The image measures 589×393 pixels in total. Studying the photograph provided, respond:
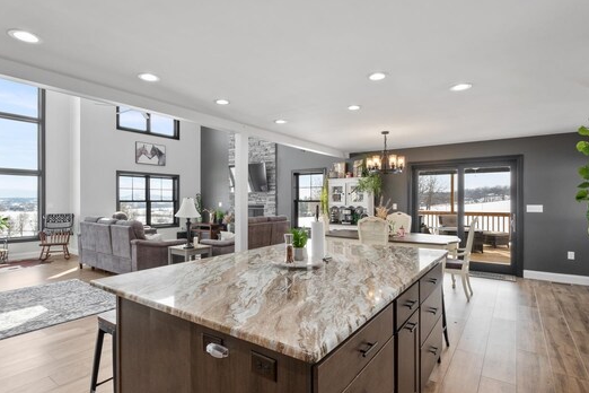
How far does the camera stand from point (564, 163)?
5479 millimetres

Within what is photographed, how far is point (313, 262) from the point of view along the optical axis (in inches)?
85.7

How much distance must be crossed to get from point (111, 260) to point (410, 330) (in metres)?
5.43

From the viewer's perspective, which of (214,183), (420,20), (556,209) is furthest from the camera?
(214,183)

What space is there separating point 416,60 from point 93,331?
3836 mm

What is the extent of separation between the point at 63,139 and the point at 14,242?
258 cm

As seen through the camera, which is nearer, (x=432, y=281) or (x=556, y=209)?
(x=432, y=281)

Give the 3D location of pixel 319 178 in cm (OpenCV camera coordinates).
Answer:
(59, -41, 798)

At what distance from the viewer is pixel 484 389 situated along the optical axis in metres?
2.39

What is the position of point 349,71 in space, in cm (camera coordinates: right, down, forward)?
(46, -105, 287)

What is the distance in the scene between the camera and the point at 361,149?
23.4 ft

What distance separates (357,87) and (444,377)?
256 centimetres

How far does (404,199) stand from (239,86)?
15.3 ft

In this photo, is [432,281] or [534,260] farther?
[534,260]

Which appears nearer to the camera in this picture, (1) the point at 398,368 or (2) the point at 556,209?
(1) the point at 398,368

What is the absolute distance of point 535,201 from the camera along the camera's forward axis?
223 inches

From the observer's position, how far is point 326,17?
2021mm

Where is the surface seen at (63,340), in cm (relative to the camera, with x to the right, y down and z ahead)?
(-214, 133, 303)

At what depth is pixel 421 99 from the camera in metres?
3.66

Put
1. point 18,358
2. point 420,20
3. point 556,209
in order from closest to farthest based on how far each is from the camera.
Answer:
point 420,20, point 18,358, point 556,209

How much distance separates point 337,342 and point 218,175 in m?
9.54

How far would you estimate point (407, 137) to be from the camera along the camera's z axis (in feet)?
18.9

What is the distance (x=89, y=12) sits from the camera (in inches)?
76.2
